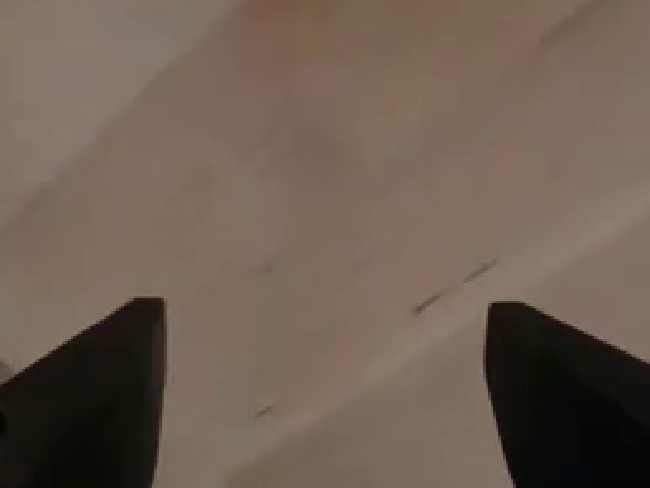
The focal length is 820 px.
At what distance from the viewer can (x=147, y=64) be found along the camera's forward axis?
195 mm

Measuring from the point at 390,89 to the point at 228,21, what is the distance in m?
0.041

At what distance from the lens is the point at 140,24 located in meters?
0.191

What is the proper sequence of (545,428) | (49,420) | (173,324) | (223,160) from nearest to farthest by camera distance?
(49,420) → (545,428) → (223,160) → (173,324)

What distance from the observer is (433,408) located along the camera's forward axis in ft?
0.770

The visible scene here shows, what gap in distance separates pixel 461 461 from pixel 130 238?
11.4 centimetres

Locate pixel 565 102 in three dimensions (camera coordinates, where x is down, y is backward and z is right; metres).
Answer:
(-0.033, -0.192, 0.055)

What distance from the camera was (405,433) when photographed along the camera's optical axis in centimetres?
24.0

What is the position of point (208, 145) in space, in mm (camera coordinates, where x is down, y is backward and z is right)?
(-25, -204, -30)

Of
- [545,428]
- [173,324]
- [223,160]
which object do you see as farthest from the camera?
[173,324]

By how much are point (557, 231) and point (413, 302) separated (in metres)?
0.041

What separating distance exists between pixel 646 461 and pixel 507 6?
132mm

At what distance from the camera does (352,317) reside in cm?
22.3

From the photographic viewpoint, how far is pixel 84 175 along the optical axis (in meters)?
0.210

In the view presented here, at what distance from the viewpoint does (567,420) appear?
8.5 centimetres

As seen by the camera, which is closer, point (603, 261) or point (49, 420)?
point (49, 420)

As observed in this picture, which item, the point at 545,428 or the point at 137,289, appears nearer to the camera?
the point at 545,428

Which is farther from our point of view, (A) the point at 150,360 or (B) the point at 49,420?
(A) the point at 150,360

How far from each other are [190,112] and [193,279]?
0.047m

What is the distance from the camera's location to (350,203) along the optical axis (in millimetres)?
208

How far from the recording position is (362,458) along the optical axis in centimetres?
24.5

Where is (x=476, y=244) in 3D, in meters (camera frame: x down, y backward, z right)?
(0.000, -0.211, 0.038)

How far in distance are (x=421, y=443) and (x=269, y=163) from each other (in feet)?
0.310
